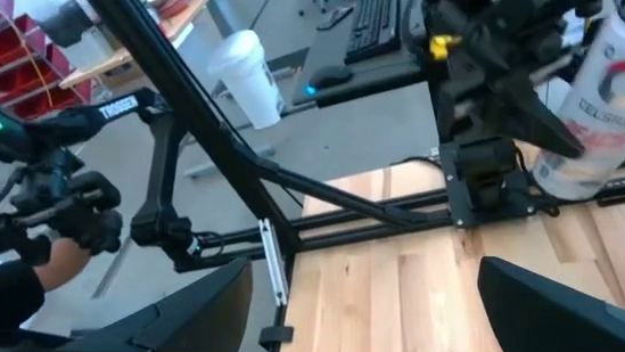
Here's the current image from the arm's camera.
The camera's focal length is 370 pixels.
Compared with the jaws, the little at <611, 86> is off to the right.
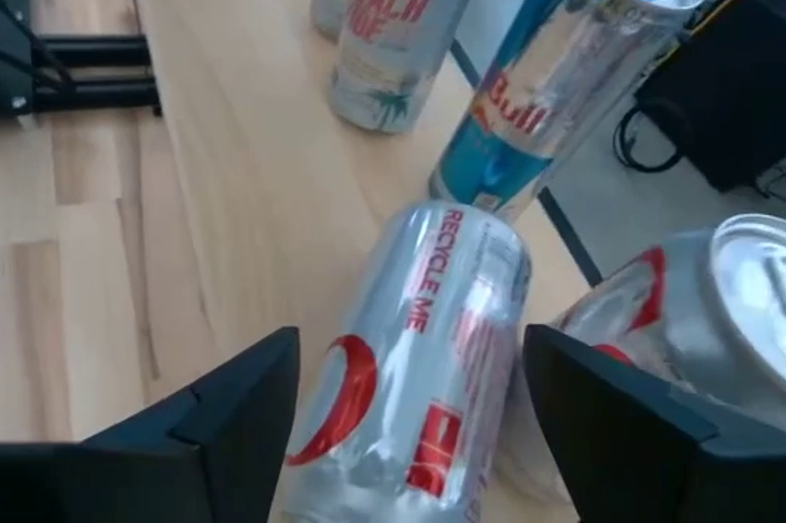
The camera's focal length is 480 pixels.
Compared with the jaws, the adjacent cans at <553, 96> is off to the right.
